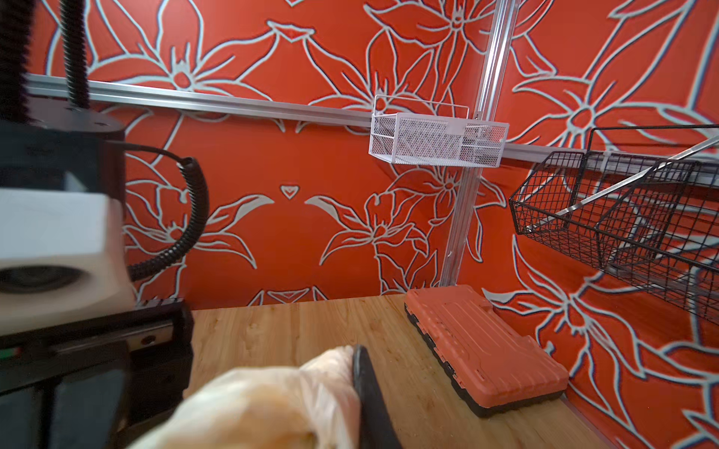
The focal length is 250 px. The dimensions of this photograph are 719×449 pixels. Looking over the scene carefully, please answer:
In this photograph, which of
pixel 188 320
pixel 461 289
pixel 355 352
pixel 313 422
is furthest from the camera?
pixel 461 289

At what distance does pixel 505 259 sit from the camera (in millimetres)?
605

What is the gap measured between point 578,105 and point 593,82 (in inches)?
1.42

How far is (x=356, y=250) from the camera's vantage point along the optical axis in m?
0.70

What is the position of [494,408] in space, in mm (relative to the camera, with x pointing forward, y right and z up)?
(404, 230, -285)

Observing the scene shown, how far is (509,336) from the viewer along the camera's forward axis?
50.1 centimetres

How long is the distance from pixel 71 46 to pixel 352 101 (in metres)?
0.50

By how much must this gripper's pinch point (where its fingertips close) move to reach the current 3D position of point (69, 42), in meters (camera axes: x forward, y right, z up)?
(0.035, -0.148, 0.137)

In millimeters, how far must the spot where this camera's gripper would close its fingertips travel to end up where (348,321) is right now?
519

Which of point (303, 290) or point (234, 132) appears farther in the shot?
point (303, 290)

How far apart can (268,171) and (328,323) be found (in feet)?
1.16

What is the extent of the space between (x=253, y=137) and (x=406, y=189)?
394 mm

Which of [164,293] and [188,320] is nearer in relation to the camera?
[188,320]

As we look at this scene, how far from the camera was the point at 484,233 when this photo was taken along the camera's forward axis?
668mm

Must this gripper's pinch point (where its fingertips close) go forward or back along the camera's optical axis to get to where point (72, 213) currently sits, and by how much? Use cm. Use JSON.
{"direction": "back", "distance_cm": 1.8}

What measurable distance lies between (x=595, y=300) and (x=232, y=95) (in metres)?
0.77

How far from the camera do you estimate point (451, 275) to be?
2.539ft

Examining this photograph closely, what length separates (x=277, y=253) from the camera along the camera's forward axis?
647 mm

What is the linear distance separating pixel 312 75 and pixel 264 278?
474mm

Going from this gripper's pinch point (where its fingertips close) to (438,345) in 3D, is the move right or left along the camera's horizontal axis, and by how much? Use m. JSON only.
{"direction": "right", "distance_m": 0.168}

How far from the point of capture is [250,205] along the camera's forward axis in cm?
59.5

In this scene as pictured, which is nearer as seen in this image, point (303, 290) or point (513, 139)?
point (513, 139)

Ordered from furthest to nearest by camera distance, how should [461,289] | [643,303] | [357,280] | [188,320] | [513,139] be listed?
[357,280]
[461,289]
[513,139]
[643,303]
[188,320]

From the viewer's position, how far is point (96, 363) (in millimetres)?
101

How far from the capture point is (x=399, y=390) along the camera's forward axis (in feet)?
1.43

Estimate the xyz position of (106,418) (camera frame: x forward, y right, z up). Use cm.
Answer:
(9.3, -9.1, -6.9)

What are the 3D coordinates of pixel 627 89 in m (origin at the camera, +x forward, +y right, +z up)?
(0.395, 0.434, 0.189)
